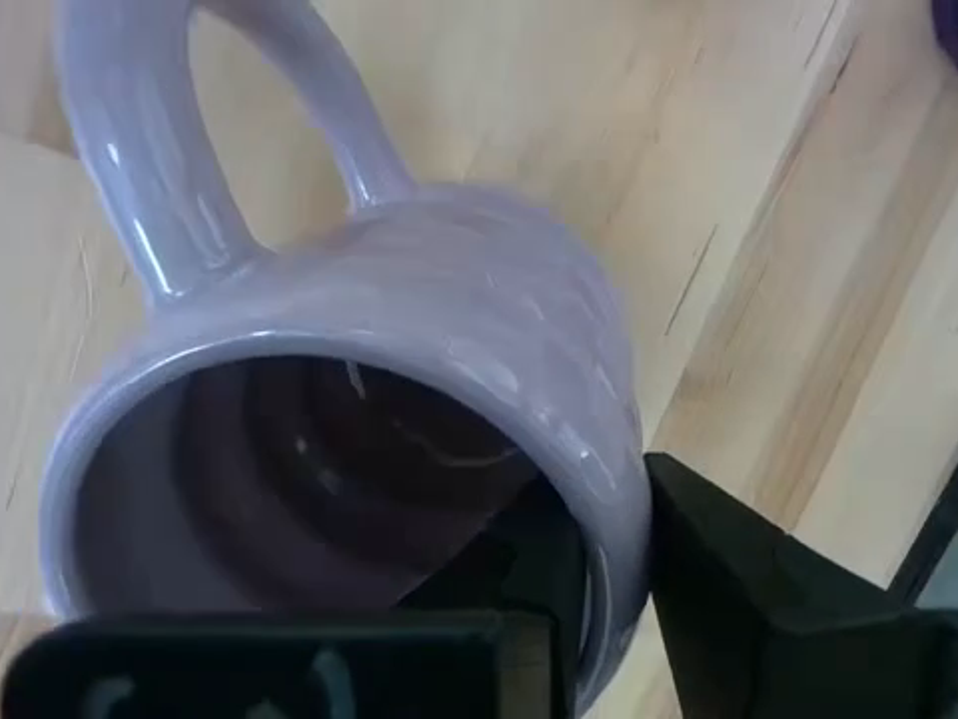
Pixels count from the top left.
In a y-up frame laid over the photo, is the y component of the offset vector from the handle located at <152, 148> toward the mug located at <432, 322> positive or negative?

Negative.

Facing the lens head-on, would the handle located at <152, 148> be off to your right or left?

Right.

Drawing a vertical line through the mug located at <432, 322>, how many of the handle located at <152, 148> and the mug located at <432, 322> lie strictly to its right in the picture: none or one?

None.

